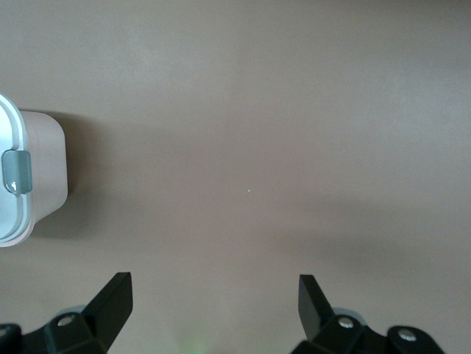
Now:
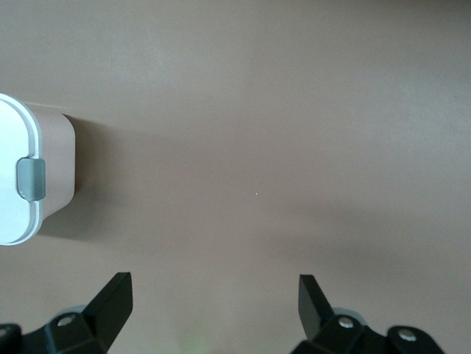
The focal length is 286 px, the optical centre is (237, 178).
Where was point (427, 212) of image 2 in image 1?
[422, 202]
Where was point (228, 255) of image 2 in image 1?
[222, 252]
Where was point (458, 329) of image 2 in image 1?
[456, 319]
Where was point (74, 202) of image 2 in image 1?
[69, 204]
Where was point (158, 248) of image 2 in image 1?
[153, 248]
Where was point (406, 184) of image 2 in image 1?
[399, 175]
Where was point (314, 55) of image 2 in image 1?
[300, 48]
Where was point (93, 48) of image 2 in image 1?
[79, 50]
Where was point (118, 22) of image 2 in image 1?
[103, 23]
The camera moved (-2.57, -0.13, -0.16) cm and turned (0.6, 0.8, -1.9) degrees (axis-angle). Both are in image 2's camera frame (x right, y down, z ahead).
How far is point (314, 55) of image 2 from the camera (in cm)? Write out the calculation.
Match in image 1: (300, 48)
Lens distortion: small
Without the rotation = (300, 48) rotated by (-0.6, -0.8, 1.9) degrees = (300, 54)
Disparity in x = 300 - 314 = -14 px
Pixels from centre = 300 - 237 = 63 px
Depth = (focal length * move right - pixels from centre * move ahead) / disparity = (286 * (-2.57) - 63 * (-0.16)) / (-14) = (-735.02 - (-10.08)) / (-14) = -724.94 / (-14) = 51.8 cm
